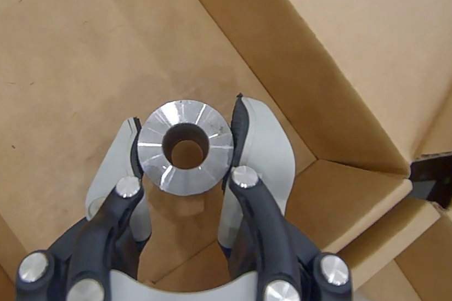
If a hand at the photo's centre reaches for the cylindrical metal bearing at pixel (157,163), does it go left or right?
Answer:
Left
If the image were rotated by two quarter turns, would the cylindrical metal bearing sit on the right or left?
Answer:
Right
